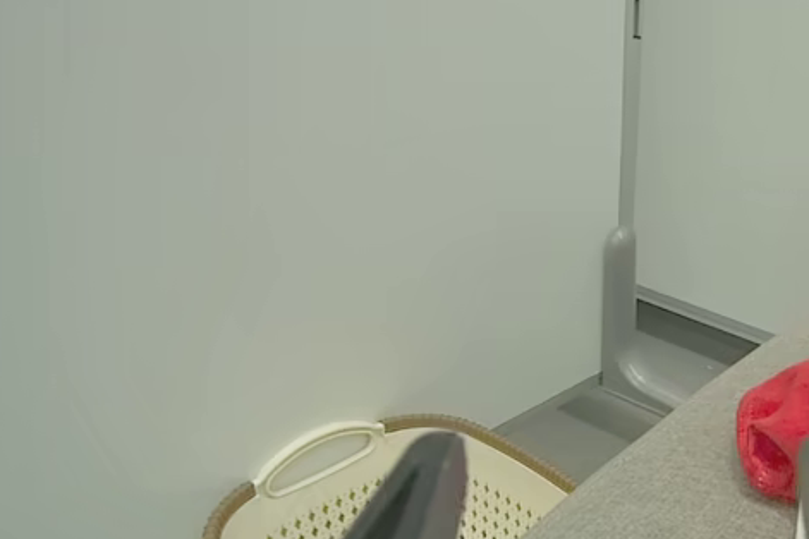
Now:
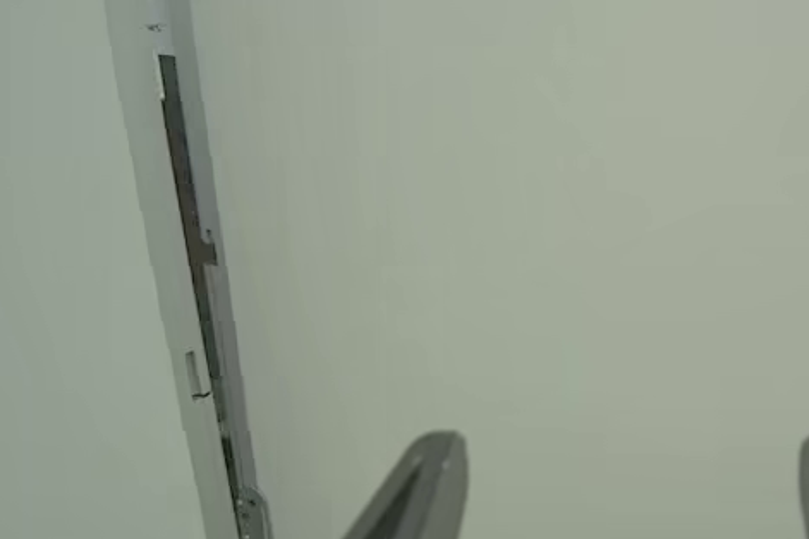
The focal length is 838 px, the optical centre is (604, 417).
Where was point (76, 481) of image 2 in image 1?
[547, 75]
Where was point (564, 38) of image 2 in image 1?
out of view
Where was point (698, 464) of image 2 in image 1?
out of view
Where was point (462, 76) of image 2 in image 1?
out of view
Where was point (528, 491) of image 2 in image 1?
out of view
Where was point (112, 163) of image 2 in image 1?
out of view
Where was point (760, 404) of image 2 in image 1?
out of view
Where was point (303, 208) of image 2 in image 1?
out of view
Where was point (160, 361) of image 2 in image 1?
out of view
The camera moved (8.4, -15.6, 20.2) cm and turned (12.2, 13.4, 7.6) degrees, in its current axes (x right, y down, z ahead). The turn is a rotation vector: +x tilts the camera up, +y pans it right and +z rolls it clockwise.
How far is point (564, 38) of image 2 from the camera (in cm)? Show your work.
In image 1: out of view, so can't triangulate
Depth by eye ≈ 61.6 cm
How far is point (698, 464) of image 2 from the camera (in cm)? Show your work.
In image 1: out of view, so can't triangulate
Depth by eye ≈ 69.0 cm
